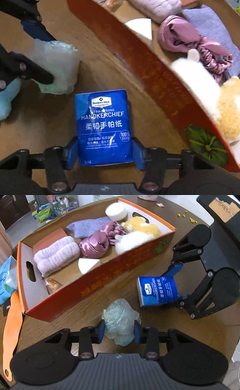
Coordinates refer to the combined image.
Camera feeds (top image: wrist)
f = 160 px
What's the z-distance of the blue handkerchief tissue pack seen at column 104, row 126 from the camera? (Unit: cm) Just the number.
13.5
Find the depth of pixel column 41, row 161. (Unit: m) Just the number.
0.079
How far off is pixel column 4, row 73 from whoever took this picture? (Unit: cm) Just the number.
9.6
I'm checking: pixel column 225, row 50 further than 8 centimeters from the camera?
yep
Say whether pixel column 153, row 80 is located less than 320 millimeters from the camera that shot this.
yep
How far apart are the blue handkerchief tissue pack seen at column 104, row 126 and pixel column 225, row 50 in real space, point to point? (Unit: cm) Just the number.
19.0
